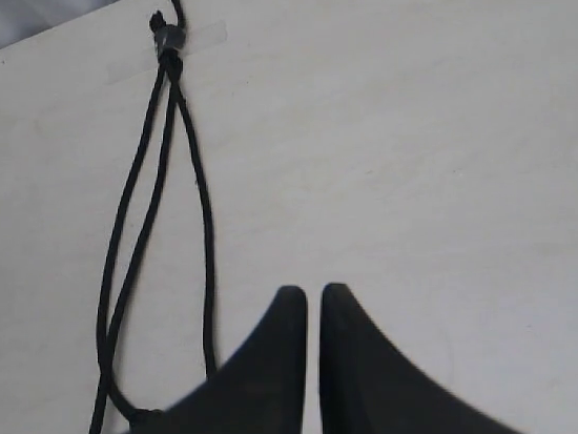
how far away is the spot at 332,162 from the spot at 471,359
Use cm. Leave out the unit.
17.1
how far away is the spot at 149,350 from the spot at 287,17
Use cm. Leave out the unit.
31.9
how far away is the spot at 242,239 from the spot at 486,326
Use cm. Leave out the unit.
18.2
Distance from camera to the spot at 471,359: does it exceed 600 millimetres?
no
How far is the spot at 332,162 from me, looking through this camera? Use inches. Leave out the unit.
15.5
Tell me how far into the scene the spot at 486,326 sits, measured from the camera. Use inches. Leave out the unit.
11.9
